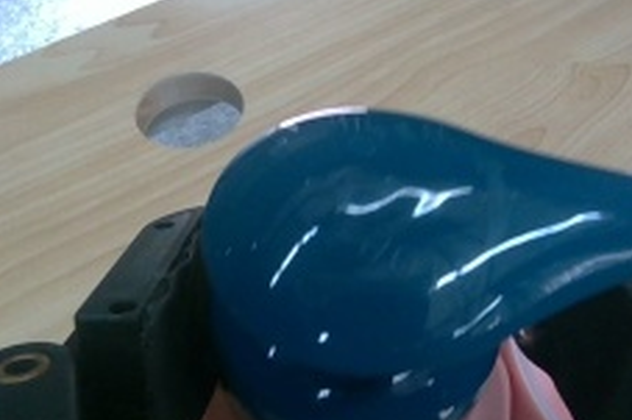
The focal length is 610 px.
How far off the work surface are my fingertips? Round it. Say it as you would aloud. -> ten centimetres
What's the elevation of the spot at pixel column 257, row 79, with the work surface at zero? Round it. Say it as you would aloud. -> zero centimetres
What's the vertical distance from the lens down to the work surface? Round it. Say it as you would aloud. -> twenty centimetres
